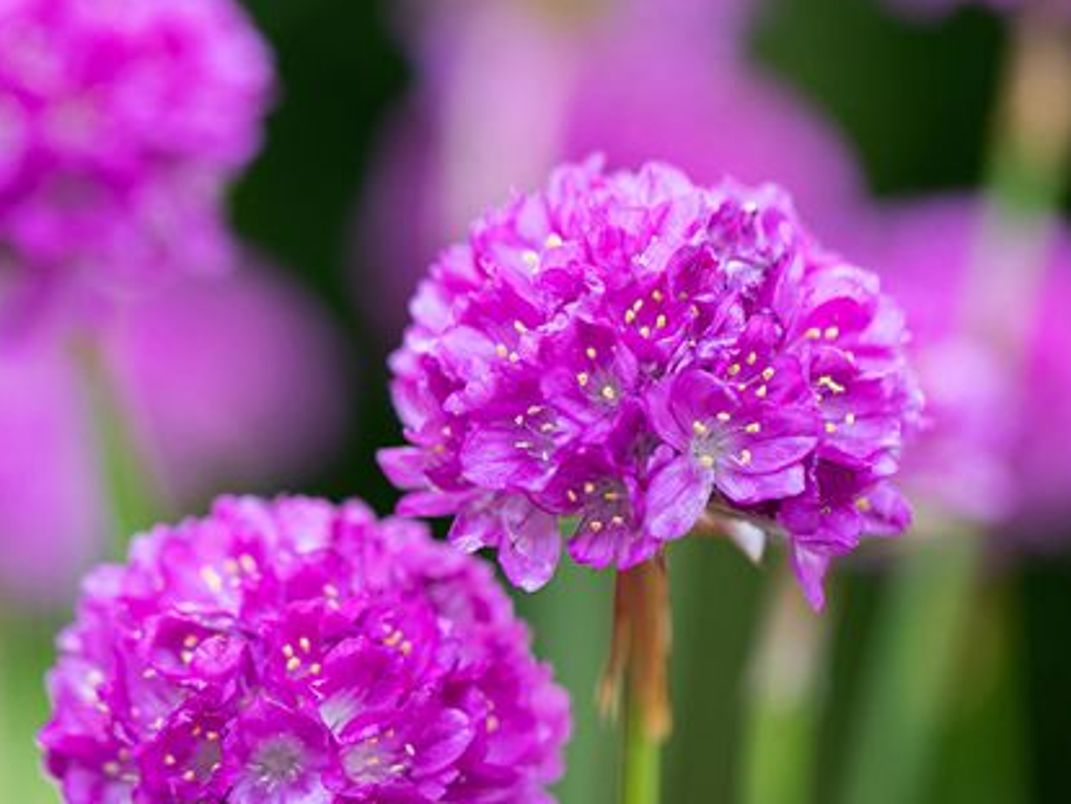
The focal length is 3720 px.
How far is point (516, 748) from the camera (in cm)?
16.5
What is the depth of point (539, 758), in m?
0.166
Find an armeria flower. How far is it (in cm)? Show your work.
Pixel: (650, 378)
Edge pixels: (397, 368), (914, 389)
Span in pixels = sqrt((914 - 397)^2 + (389 - 368)^2) = 517 px
Real span ≈ 2.3 cm
Depth = focal length * real span / span in pixels = 3720 * 2.3 / 517 = 16.5 cm
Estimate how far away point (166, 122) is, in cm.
21.2
